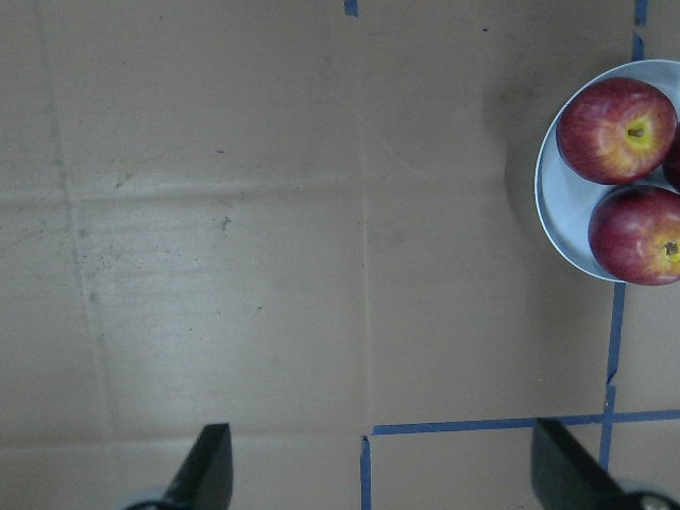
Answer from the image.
left or right from the fingertips to the apple at (614, 133): right
the plate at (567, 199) side-to-side offset relative to the gripper (cm; positive means right): 18
Cam-frame TCP up/down to face the plate: up
